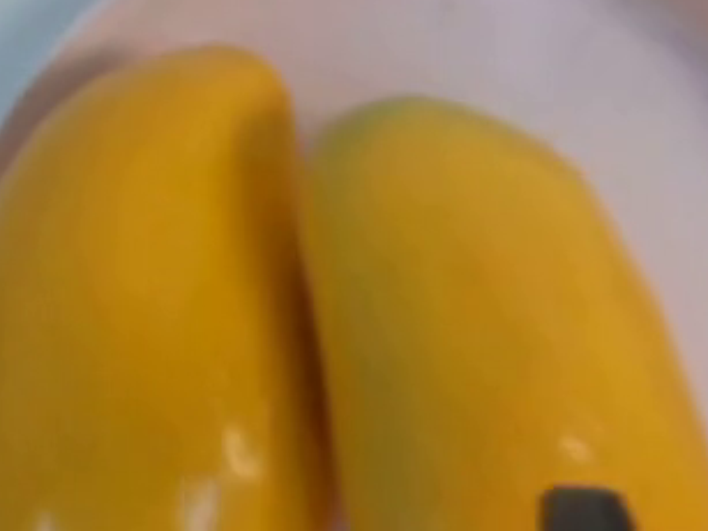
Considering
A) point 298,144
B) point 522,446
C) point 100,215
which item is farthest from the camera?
point 298,144

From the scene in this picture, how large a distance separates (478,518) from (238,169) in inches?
3.09

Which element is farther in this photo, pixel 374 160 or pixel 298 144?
pixel 298 144

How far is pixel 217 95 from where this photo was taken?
25.5 centimetres

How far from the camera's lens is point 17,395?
23.5cm

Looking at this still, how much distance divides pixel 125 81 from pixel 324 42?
0.044 metres

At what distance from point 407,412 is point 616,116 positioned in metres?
0.086

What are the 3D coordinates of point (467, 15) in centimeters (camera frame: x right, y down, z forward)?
(2.2, -4.9, 27.4)

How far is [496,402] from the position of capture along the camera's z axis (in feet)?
0.702

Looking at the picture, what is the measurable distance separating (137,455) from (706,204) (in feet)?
0.387

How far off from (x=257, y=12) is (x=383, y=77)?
2.8 cm

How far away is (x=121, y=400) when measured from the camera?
0.751ft

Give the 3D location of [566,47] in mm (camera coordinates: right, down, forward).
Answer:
(41, -43, 271)

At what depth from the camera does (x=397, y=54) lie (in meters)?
0.278

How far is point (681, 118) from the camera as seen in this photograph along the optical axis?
0.266m

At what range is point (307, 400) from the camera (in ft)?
0.794

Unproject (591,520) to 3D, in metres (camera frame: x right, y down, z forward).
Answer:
(0.018, 0.019, 0.103)

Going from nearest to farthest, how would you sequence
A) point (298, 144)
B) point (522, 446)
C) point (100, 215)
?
point (522, 446), point (100, 215), point (298, 144)

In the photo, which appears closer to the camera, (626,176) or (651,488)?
(651,488)

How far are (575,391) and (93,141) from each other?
95 mm

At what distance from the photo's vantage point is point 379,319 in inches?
8.70

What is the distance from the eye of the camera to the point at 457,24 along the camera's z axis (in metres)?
0.275
